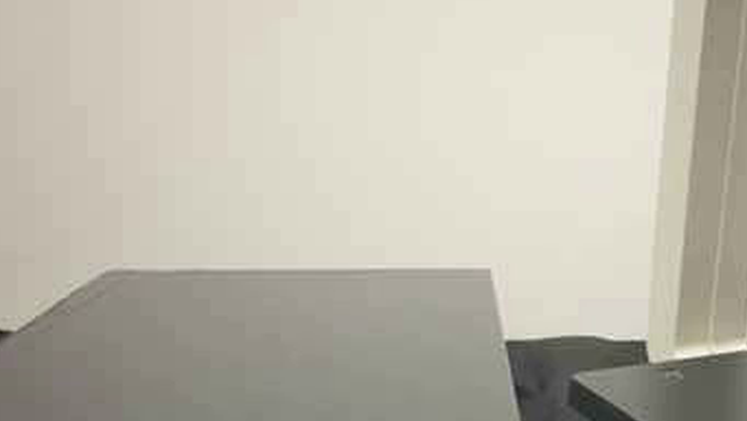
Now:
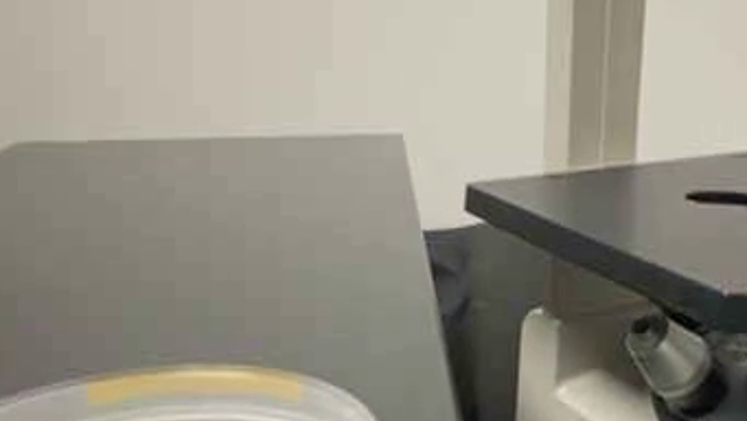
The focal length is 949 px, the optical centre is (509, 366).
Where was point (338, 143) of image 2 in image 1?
[427, 282]
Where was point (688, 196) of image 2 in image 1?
out of view
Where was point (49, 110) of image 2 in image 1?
[141, 214]
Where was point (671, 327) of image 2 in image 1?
out of view
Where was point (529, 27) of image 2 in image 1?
[616, 145]
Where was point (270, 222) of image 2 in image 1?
[360, 393]
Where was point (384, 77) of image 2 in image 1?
[469, 190]
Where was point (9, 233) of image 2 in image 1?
[95, 400]
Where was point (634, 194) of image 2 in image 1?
out of view
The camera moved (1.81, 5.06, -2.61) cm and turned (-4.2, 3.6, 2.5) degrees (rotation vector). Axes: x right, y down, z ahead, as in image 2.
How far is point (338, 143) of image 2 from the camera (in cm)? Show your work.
Same point in image 1: (427, 282)
Lens distortion: small
Corrected for the turn = (427, 282) rotated by (4.2, -3.6, -2.5) degrees = (360, 215)
Disparity in y = 215 − 143 = 72 px
Pixels from centre = 215 − 366 = -151 px
Depth = (focal length × move down − pixels from centre × move ahead) ÷ disparity = (949 × 5.06 − (-151) × (-2.61)) ÷ 72 = (4801.94 − 394.11) ÷ 72 = 4407.83 ÷ 72 = 61.2 cm
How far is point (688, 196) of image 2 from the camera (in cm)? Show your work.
Same point in image 1: out of view, so can't triangulate
Estimated depth ≈ 37.0 cm
